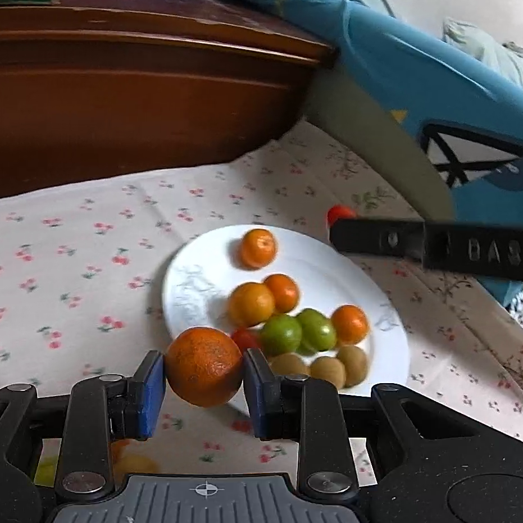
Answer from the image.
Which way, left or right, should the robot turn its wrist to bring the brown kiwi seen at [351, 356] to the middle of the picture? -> right
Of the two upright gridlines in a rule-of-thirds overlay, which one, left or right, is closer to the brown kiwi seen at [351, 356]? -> right
